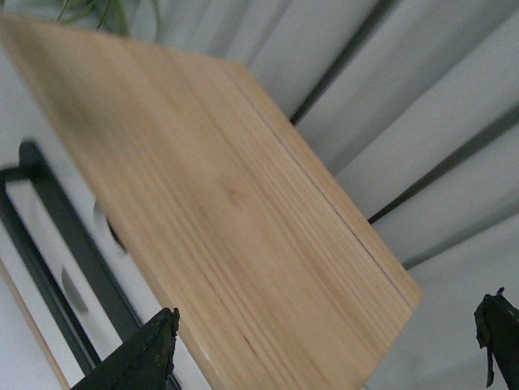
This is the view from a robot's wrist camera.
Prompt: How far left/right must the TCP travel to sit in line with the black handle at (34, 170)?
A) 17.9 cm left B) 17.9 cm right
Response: A

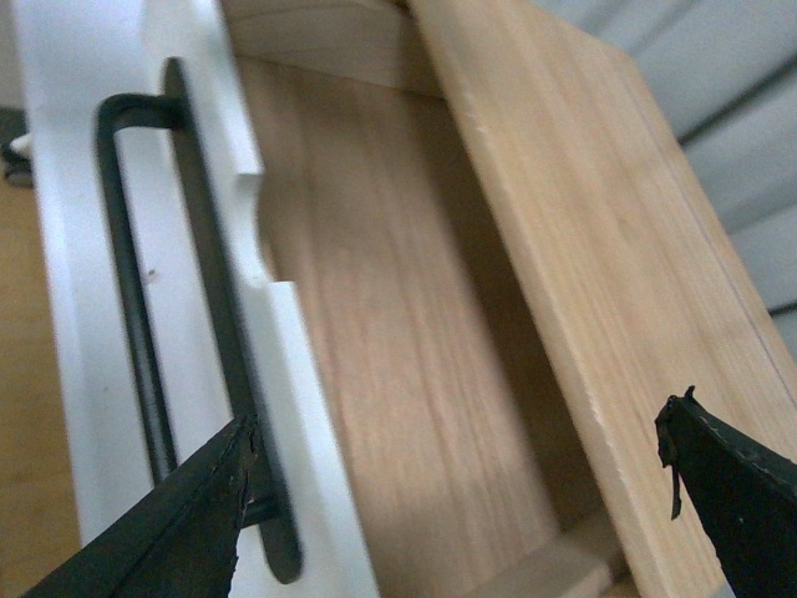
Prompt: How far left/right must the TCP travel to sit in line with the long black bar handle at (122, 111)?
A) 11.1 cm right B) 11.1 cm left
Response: B

